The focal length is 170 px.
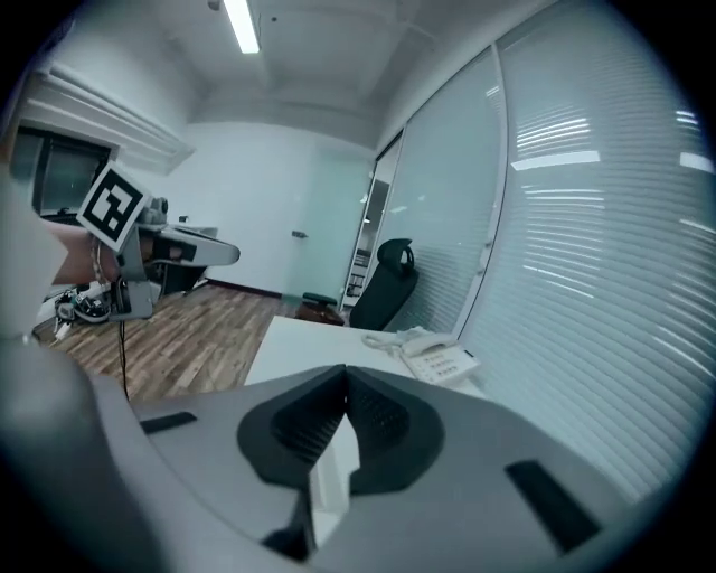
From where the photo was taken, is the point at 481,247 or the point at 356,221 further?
the point at 356,221

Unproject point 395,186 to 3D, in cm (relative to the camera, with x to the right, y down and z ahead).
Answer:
(37.2, -87.8, 135.3)

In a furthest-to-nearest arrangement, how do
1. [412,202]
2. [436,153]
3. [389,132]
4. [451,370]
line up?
[389,132]
[412,202]
[436,153]
[451,370]

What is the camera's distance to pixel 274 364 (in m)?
0.342

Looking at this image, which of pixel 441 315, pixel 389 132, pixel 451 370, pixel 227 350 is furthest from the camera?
pixel 389 132

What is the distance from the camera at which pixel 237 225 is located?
6.831ft

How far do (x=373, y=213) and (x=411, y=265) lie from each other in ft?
6.045

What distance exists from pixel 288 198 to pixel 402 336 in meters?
2.362

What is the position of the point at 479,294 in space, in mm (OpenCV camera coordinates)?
(433, 34, 503)

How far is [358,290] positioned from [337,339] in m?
2.409

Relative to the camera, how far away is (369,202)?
2.326 m

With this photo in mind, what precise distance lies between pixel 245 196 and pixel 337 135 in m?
1.597

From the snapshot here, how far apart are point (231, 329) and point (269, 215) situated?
5.197ft

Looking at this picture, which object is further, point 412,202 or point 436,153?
point 412,202

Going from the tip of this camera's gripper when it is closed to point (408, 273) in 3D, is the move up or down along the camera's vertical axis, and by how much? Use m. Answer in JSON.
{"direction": "up", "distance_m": 0.104}

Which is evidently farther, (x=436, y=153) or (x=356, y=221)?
(x=356, y=221)

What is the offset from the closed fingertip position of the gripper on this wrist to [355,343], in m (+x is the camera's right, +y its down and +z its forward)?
(0.012, 0.130, 0.408)

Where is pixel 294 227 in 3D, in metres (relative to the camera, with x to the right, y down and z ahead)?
(-0.834, -0.812, 2.252)

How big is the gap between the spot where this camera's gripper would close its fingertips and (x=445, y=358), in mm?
462

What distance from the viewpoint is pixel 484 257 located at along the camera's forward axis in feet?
1.606

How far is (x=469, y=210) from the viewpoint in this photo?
1.931 ft

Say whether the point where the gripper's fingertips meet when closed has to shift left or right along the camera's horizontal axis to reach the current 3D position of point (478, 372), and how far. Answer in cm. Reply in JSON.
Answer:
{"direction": "right", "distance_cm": 40.9}

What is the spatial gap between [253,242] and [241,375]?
1.837 m

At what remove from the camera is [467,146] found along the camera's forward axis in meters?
0.585

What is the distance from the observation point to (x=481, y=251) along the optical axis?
0.517 meters

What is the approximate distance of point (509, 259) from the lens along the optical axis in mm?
412

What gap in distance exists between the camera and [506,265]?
42.2cm
